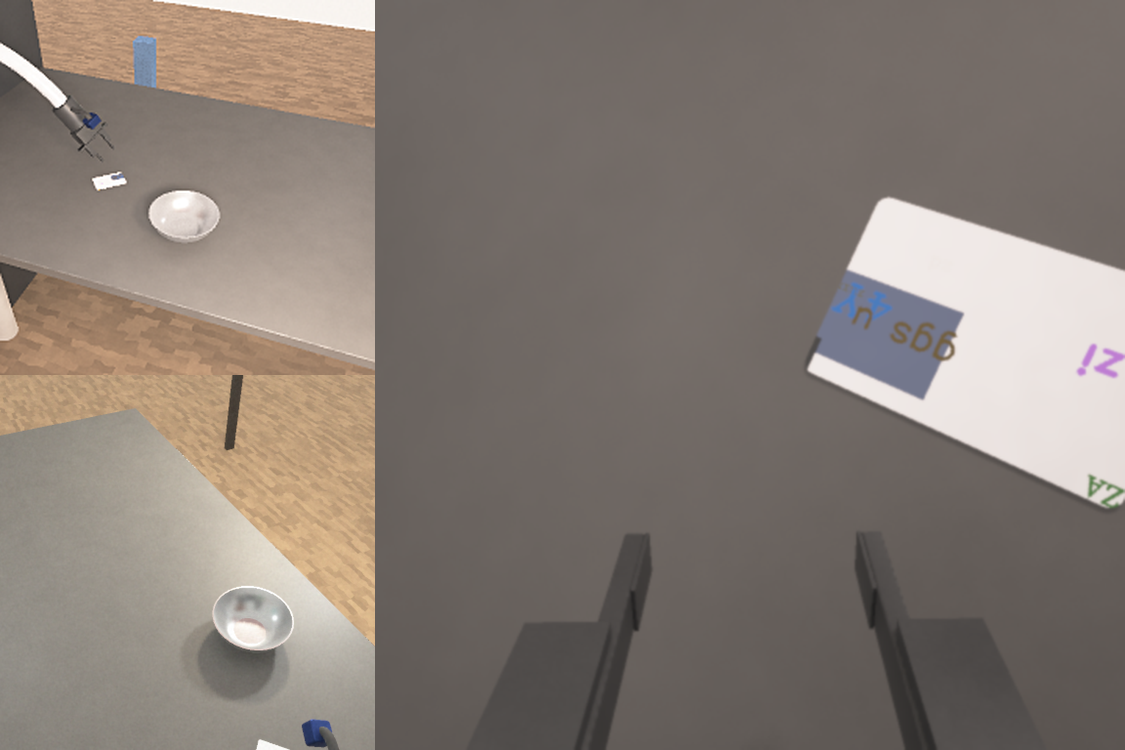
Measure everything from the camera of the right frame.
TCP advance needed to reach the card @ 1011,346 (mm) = 38
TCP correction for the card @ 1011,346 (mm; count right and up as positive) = [66, 34]
